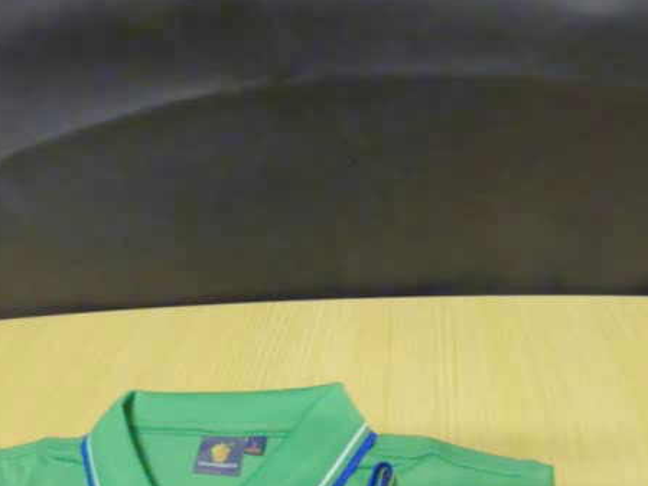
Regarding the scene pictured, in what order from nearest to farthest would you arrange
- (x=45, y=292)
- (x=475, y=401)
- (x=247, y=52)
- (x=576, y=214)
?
(x=475, y=401) < (x=247, y=52) < (x=576, y=214) < (x=45, y=292)

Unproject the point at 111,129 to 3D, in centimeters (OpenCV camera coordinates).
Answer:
(-15.1, -10.3, 30.4)

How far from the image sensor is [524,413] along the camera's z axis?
230 millimetres

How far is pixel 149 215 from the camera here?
33.9 centimetres

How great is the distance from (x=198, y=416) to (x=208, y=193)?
0.171m

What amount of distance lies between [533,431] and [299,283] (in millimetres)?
211

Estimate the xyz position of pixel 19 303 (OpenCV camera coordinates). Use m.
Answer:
(-0.320, 0.047, 0.411)

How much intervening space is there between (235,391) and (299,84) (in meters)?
0.223

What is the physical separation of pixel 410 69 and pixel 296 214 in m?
0.135

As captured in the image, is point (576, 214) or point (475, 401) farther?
point (576, 214)

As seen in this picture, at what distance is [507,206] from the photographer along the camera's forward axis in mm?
298

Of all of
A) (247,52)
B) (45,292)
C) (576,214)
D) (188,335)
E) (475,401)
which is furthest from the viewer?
(45,292)

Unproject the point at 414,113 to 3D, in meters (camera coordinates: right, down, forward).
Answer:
(0.053, -0.094, 0.275)

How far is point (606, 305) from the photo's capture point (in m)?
0.313

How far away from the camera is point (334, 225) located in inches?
12.85

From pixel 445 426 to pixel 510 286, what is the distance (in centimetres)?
15.0

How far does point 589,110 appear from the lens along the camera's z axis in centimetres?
25.0

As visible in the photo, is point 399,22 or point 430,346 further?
point 430,346

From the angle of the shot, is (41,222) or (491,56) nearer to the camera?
(491,56)

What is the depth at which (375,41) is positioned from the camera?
25.4 centimetres

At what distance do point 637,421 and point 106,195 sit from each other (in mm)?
405

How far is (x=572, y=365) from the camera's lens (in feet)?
0.848

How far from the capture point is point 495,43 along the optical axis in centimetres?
24.2
